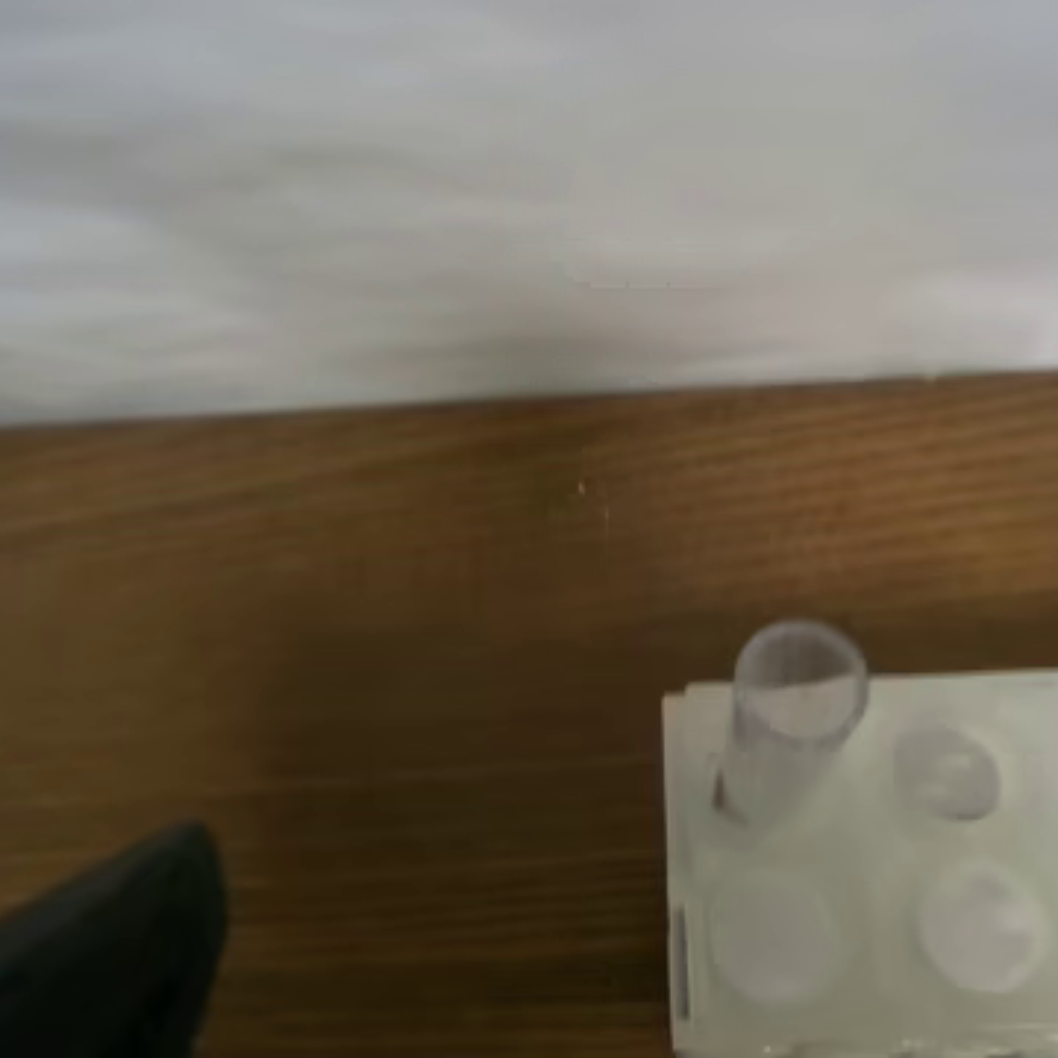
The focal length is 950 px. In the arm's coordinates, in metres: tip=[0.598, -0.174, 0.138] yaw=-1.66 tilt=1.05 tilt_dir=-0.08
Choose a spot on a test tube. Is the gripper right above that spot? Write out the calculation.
Test tube: at (783, 753)
Going straight down, the gripper lands at: (669, 971)
Gap right in the image ~ 0.018 m
Gap up in the image ~ 0.033 m
Image right, in the arm's axes = (cos(yaw), sin(yaw)) = (cos(-1.66), sin(-1.66)) = (-0.089, -0.996)
Image up, in the arm's axes = (-sin(yaw), cos(yaw)) = (0.996, -0.089)
Move = gap right * image right + gap up * image up = 0.018 * (-0.089, -0.996) + 0.033 * (0.996, -0.089) = (0.031, -0.021) m
Goal = tip + move = (0.598, -0.174) + (0.031, -0.021) = (0.629, -0.195) m
Length of the move = sqrt(0.031**2 + (-0.021)**2) = 0.037 m
Lined up (within 0.02 m)? 0.037 >= 0.02, so no
